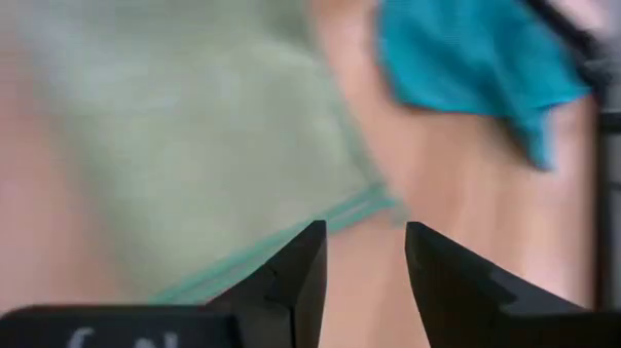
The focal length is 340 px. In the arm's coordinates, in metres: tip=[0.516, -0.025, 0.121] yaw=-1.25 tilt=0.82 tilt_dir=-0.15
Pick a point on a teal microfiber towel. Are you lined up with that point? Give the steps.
Teal microfiber towel: at (474, 58)
Spot straight below the gripper: (258, 274)
Offset right in the image ≈ 0.189 m
Offset up in the image ≈ 0.214 m
Image right, in the arm's axes = (cos(yaw), sin(yaw)) = (cos(-1.25), sin(-1.25)) = (0.315, -0.949)
Image up, in the arm's axes = (-sin(yaw), cos(yaw)) = (0.949, 0.315)
Move = offset right · image right + offset up · image up = 0.189 · (0.315, -0.949) + 0.214 · (0.949, 0.315) = (0.263, -0.112) m
New position = tip + move = (0.516, -0.025) + (0.263, -0.112) = (0.779, -0.137) m
Distance to move = √(0.263² + (-0.112)²) = 0.286 m
Lined up (within 0.02 m)? 0.286 ≥ 0.02, so no
